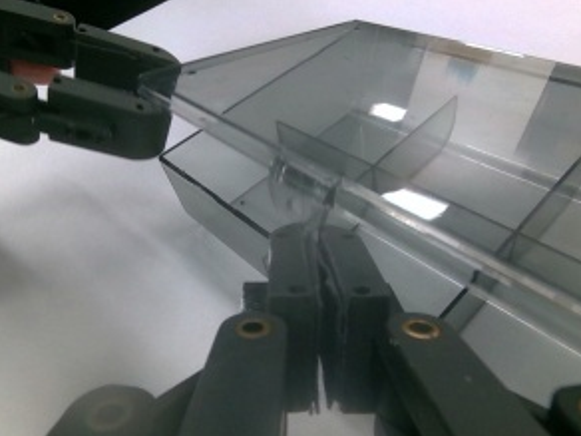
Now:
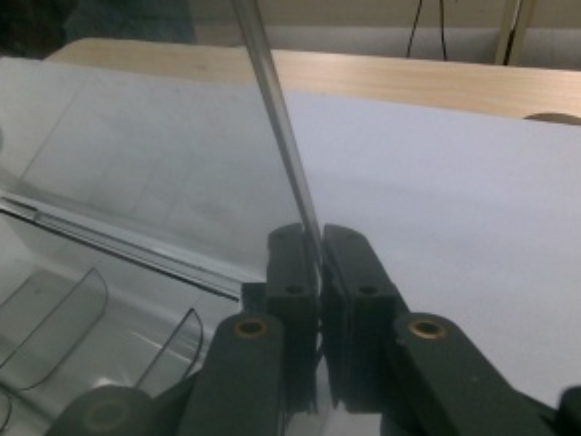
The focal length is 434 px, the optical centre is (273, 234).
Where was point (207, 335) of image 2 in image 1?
[577, 182]
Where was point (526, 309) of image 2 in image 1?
out of view
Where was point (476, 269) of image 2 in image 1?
out of view
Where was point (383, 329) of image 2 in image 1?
on the gripper
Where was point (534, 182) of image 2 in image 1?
out of view
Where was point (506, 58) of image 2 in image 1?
out of view
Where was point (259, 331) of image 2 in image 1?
on the gripper
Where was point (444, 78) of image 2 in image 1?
out of view
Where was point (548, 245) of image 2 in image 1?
out of view
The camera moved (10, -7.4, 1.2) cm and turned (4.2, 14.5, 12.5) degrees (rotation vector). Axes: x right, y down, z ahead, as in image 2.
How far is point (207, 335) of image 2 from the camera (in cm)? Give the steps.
Match in image 1: (577, 182)
Lens distortion: small
With the camera's turn undone = (577, 182) rotated by (-4.2, -14.5, -12.5) degrees = (422, 173)
Parallax in x = 422 - 207 = 215 px
Pixels from centre = 422 - 273 = 149 px
Depth = (focal length * move right - pixels from centre * move ahead) / parallax = (434 * 10 - 149 * 1.2) / 215 = (4340 - 178.8) / 215 = 4161.2 / 215 = 19.4 cm
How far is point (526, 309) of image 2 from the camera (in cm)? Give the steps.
Match in image 1: out of view, so can't triangulate
Depth: about 17.8 cm
